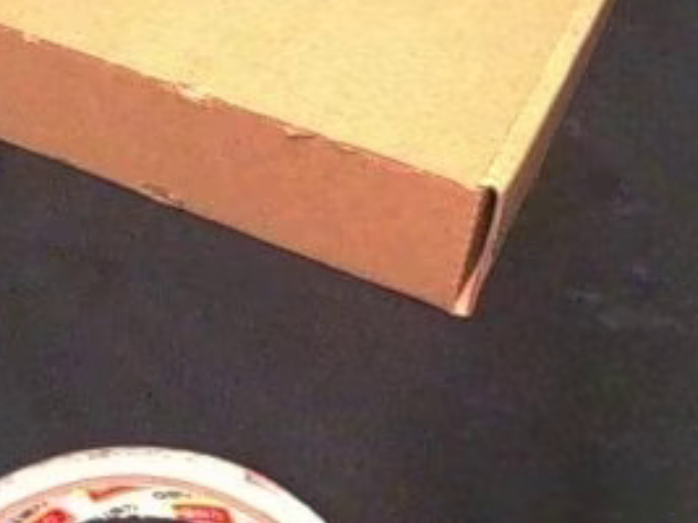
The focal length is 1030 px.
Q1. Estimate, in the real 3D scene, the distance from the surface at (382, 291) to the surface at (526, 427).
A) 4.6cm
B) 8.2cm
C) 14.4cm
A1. A) 4.6cm

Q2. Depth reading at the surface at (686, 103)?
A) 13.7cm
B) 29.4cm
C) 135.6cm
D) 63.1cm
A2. B) 29.4cm

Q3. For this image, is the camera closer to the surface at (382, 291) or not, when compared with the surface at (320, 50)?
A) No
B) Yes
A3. B) Yes

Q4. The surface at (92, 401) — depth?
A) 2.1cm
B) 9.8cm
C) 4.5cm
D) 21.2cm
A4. D) 21.2cm

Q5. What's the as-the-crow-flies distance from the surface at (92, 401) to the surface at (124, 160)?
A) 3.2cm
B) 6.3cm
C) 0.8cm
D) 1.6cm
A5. B) 6.3cm

